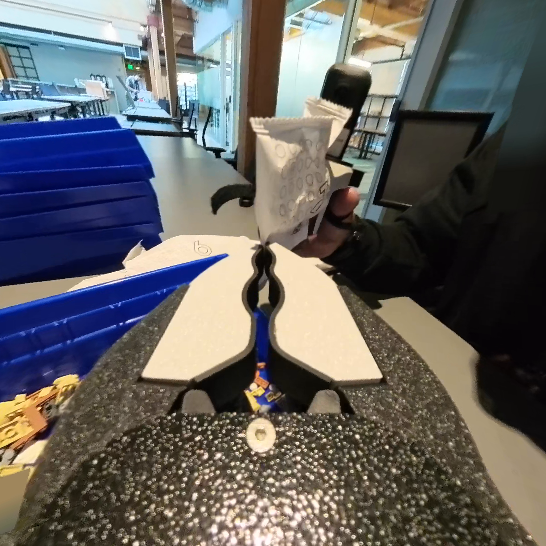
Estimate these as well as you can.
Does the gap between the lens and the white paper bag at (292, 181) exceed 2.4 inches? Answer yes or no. Yes.
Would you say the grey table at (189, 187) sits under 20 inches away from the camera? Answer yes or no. No.
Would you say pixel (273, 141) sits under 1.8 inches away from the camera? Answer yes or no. No.
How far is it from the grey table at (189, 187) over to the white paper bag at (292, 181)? 35.8 inches.
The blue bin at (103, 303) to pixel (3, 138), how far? 16.7 inches.
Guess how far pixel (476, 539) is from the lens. 1.6 inches.
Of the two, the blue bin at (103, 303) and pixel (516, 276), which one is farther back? Pixel (516, 276).
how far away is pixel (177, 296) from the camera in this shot 3.5 inches.
